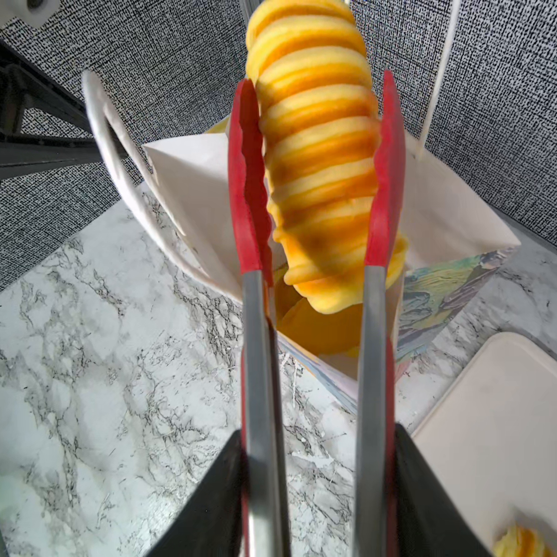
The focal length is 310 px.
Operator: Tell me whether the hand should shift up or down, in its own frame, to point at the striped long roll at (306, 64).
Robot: up
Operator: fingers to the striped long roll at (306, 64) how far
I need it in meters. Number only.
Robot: 0.125
